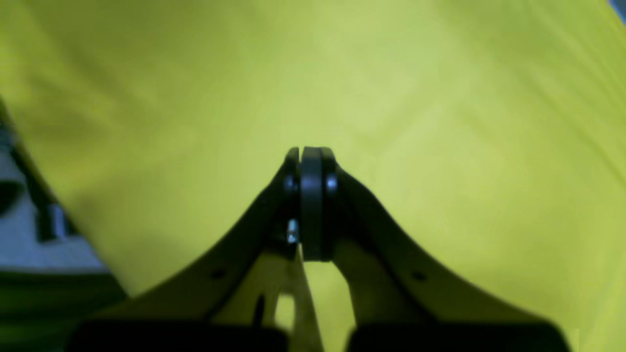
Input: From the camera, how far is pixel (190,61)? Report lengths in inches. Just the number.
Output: 8.3
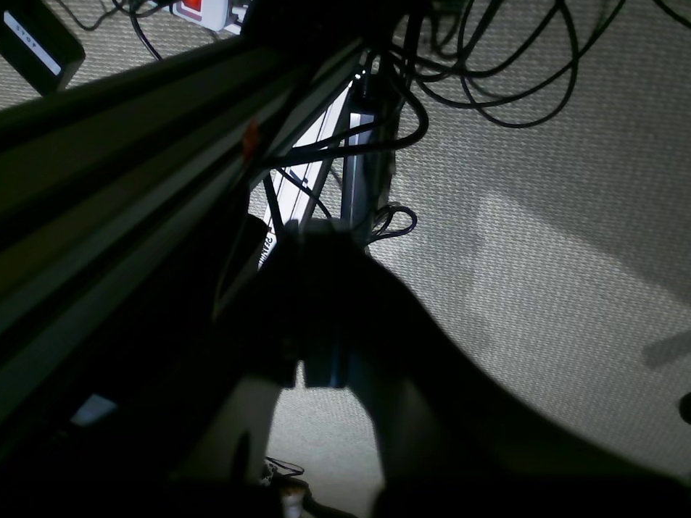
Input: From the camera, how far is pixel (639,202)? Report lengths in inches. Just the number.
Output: 21.5
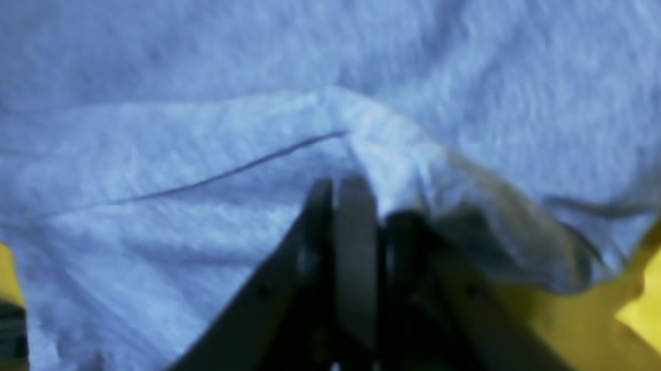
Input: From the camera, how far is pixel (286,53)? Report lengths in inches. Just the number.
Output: 8.8
